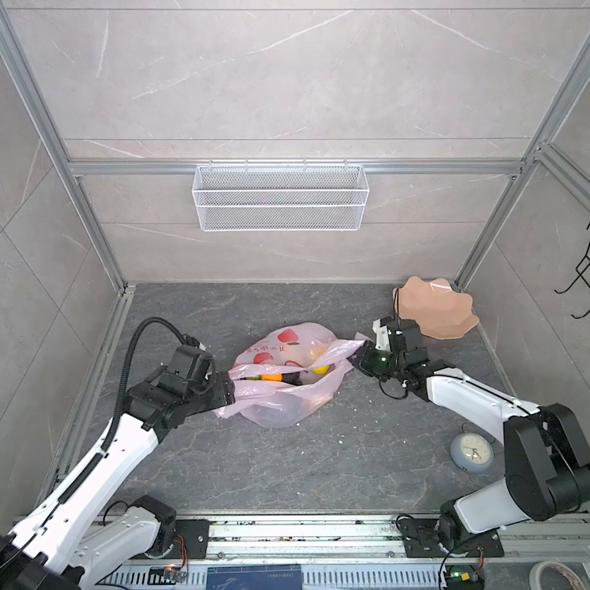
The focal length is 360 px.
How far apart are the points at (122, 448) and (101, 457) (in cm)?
2.7
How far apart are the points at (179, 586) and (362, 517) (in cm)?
39.7
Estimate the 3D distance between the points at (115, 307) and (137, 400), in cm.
80.3
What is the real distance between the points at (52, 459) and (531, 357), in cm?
128.4
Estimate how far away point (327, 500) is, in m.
0.80
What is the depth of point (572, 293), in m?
0.82
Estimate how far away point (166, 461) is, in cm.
86.0
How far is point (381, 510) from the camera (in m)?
0.80
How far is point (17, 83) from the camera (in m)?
0.77
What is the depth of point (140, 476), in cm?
83.7
